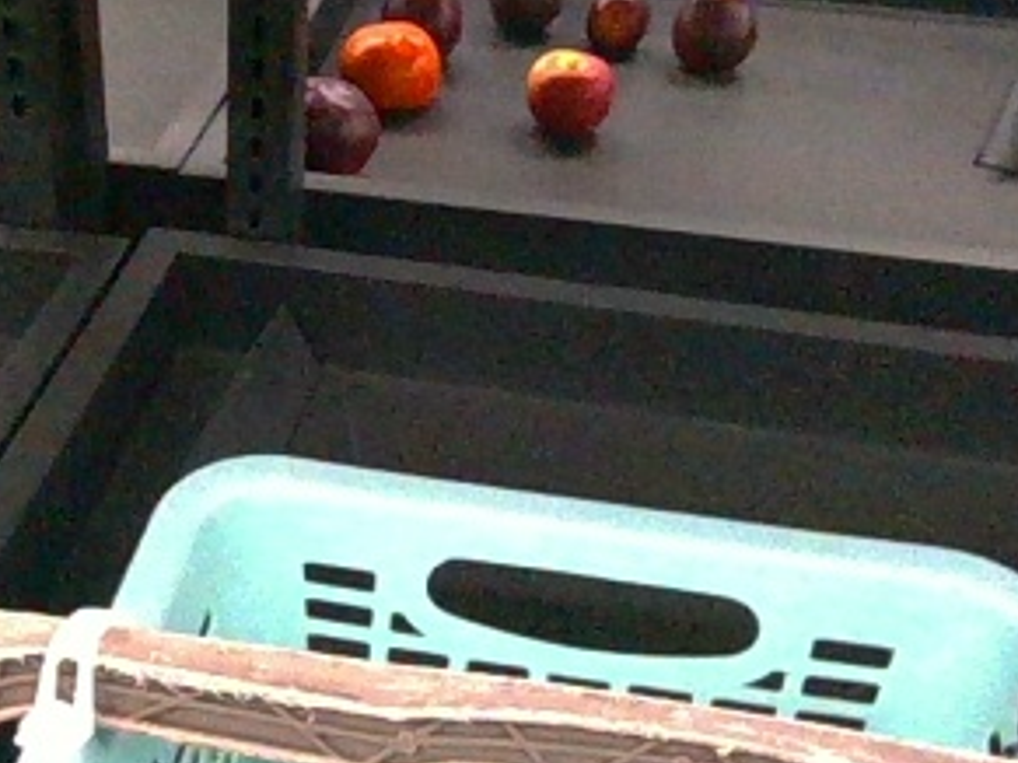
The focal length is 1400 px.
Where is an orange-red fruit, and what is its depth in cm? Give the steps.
Location: (575, 85)
Opposite edges: (570, 50), (570, 138)
Apparent size = 138 - 50 = 88 px
Real size ~ 7.6 cm
Distance = focal length * real size / apparent size = 1400 * 7.6 / 88 = 120.9 cm
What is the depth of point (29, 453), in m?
0.679
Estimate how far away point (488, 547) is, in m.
0.475
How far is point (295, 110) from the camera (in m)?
0.838
